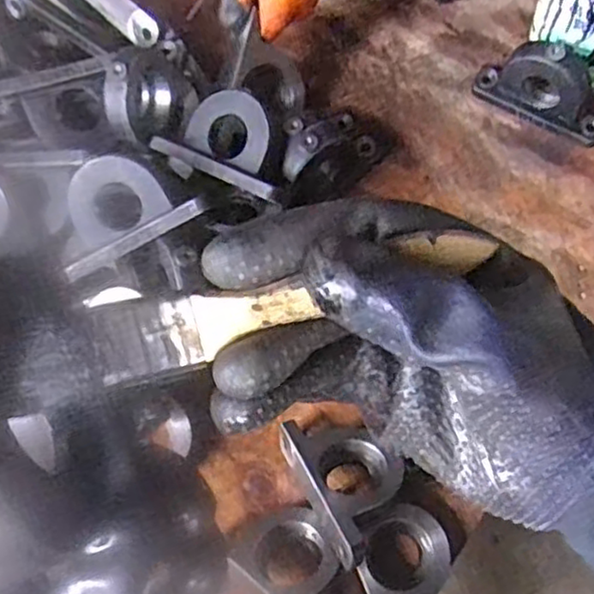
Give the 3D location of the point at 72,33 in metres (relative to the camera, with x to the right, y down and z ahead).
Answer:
(-0.233, -0.276, 0.789)

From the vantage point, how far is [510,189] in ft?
2.427

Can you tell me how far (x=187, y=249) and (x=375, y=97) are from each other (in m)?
0.304

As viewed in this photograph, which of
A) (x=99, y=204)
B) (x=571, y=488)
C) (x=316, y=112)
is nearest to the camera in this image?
(x=571, y=488)

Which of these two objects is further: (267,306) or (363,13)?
(363,13)

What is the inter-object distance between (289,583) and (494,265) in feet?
1.575

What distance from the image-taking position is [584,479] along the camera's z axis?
0.197m

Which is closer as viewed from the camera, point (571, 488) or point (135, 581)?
point (571, 488)

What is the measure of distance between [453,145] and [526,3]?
202 mm

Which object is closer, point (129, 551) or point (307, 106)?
point (129, 551)

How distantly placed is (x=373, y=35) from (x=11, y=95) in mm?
393

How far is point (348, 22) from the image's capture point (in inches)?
32.80

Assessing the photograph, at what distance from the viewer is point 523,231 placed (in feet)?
2.381

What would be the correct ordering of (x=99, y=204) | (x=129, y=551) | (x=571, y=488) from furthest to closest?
1. (x=99, y=204)
2. (x=129, y=551)
3. (x=571, y=488)

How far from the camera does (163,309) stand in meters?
0.199

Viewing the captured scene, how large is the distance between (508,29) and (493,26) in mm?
19

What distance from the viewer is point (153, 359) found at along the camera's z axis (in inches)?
7.91

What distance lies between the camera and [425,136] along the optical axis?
778 mm

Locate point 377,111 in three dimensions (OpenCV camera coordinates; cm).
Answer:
(9.4, -21.2, 79.9)

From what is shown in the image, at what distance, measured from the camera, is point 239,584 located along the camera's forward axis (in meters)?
0.605

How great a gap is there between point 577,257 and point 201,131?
406 mm

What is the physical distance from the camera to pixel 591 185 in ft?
2.375

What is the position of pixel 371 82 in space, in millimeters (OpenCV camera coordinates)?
(88, -246, 809)
